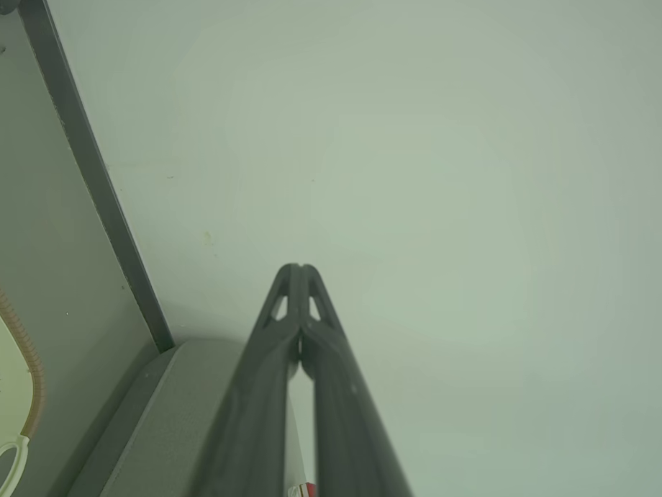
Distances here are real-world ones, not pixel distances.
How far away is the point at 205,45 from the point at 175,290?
0.434 meters

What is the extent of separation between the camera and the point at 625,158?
1.568 ft

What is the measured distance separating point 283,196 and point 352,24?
0.794 feet

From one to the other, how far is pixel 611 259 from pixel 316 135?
46.0 cm

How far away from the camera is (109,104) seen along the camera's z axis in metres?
0.483

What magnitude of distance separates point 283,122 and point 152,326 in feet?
1.620

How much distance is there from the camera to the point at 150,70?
0.464 metres

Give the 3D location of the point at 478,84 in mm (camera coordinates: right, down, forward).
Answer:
(183, -204, 458)

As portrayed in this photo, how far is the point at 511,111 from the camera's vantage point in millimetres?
466

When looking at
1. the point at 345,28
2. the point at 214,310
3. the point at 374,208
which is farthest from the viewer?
the point at 214,310

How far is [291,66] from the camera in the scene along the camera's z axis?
0.460 meters

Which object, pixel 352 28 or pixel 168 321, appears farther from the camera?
pixel 168 321

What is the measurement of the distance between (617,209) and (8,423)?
79.2 centimetres

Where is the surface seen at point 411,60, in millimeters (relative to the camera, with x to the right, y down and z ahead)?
(101, -236, 456)

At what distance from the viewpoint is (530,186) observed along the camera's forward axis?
49.5cm

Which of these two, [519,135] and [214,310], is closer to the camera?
[519,135]

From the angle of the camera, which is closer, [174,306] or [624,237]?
[624,237]

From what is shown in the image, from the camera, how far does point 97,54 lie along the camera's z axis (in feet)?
1.488

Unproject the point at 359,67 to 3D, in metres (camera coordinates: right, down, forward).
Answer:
(0.037, -0.235, 0.464)

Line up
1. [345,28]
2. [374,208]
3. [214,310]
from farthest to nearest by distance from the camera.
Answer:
[214,310] → [374,208] → [345,28]

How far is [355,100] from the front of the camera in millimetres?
481

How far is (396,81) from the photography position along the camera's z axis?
468 millimetres

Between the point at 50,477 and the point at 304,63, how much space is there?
762 millimetres
